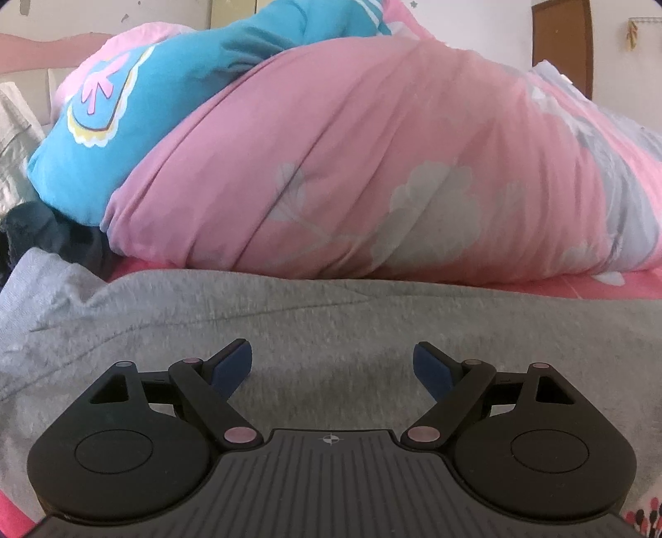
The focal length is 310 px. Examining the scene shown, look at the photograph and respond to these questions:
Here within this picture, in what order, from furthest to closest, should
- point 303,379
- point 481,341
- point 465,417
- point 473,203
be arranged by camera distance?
point 473,203
point 481,341
point 303,379
point 465,417

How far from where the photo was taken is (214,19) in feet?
4.935

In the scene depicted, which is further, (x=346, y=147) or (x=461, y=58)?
(x=461, y=58)

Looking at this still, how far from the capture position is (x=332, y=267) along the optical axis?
244 mm

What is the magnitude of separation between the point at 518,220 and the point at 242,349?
26.7cm

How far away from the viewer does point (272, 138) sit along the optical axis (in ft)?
0.659

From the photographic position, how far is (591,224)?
287 mm

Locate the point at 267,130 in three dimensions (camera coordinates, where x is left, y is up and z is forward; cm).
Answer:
(4.6, 10.0, 19.9)

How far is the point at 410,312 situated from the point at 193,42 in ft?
0.876

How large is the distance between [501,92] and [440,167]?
0.181 metres

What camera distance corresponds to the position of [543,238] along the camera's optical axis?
0.272 meters

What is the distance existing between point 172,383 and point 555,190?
1.195 ft

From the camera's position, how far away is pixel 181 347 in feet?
0.605

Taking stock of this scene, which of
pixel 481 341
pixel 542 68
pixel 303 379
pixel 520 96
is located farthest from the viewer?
pixel 542 68

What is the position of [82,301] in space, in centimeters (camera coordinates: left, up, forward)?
(18.3, -2.2, 17.1)

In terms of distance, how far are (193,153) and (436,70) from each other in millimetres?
248

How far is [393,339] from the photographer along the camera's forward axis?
20.6 centimetres

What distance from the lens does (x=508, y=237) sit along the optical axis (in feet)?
0.845

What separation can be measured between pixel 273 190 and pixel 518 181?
0.745 ft

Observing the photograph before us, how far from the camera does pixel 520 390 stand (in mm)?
82

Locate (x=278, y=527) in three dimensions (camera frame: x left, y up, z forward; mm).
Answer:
(9, -42, 37)

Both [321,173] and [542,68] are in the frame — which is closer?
[321,173]
